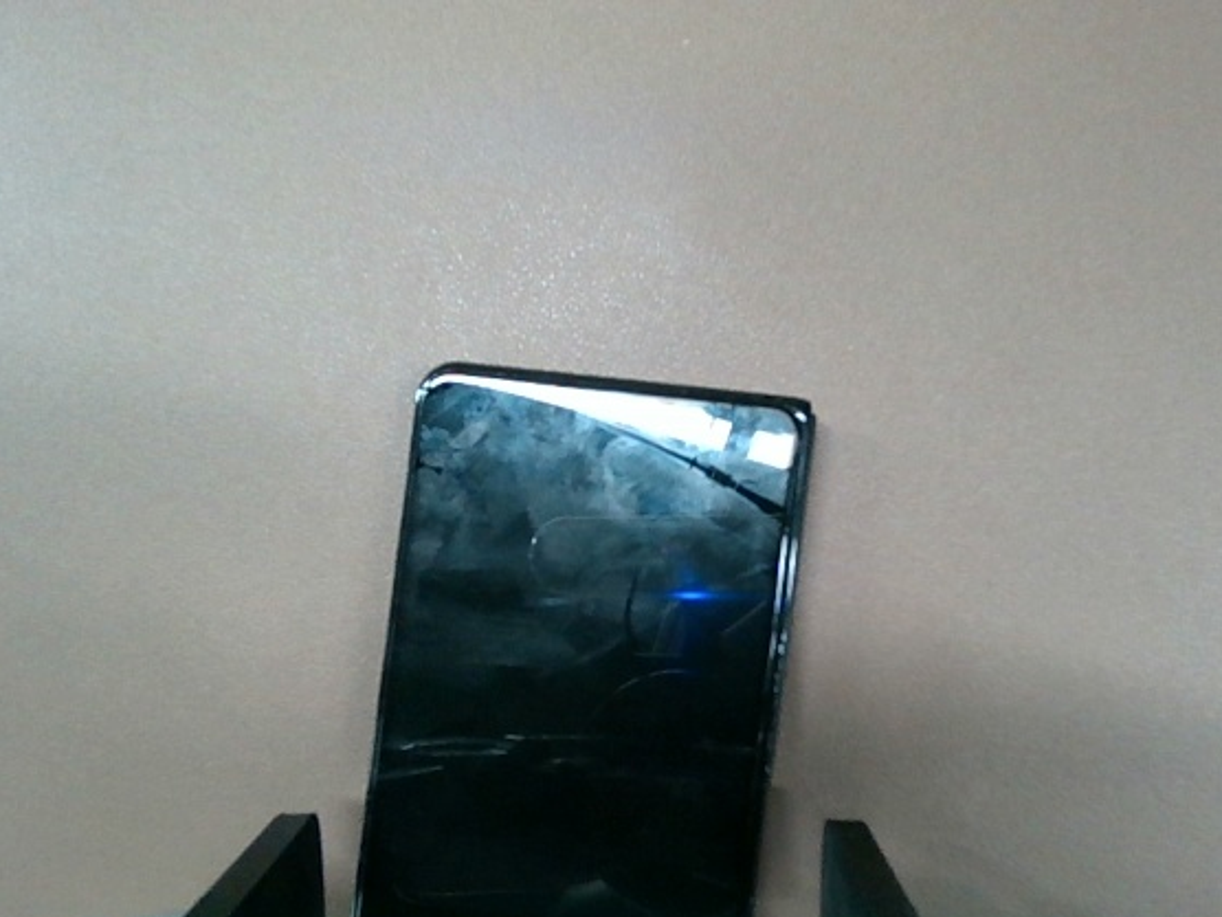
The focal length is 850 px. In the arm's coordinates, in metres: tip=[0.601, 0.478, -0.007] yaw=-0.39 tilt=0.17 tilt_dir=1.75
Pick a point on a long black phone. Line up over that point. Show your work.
Long black phone: pixel (579, 728)
Spot straight below the gripper: (580, 841)
Offset right in the image ≈ 0.001 m
Offset up in the image ≈ 0.023 m
Image right, in the arm's axes = (cos(yaw), sin(yaw)) = (cos(-0.39), sin(-0.39)) = (0.925, -0.380)
Image up, in the arm's axes = (-sin(yaw), cos(yaw)) = (0.380, 0.925)
Move = offset right × image right + offset up × image up = 0.001 × (0.925, -0.380) + 0.023 × (0.380, 0.925) = (0.010, 0.021) m
Target = tip + move = (0.601, 0.478) + (0.010, 0.021) = (0.611, 0.499) m
Distance to move = √(0.010² + 0.021²) = 0.023 m
Lined up to begin with (within 0.02 m)? 0.023 ≥ 0.02, so no
